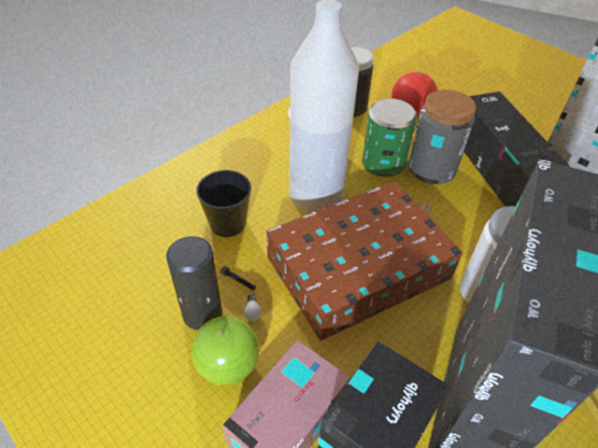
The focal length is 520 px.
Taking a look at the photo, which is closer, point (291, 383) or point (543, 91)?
point (291, 383)

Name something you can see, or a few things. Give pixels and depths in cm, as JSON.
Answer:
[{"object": "jar", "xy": [441, 136], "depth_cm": 78.3}, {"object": "bottle", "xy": [321, 111], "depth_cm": 67.0}, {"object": "cup", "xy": [224, 195], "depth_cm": 78.8}, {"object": "can", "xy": [388, 137], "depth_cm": 80.3}]

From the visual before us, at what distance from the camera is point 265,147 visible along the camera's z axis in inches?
36.03

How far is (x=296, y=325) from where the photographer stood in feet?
2.225

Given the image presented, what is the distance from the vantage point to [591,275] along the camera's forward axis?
1.244 feet

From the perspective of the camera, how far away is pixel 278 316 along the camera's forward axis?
0.686m

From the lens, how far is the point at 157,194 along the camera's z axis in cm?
83.2

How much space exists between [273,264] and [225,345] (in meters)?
0.183

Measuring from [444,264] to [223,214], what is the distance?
30.6 cm

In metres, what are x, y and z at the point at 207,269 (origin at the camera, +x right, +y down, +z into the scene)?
(-0.104, 0.052, 0.586)

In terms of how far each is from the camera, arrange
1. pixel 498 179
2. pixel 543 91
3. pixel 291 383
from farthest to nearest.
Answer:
1. pixel 543 91
2. pixel 498 179
3. pixel 291 383

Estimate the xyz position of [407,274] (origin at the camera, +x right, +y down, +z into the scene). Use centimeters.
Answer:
(13.8, 6.5, 66.2)

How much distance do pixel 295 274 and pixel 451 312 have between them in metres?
0.218

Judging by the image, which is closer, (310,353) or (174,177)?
(310,353)

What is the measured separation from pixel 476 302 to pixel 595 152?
0.408m

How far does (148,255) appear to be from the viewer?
74.9cm

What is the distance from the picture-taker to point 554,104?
101.9 cm

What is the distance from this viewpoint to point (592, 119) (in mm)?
788
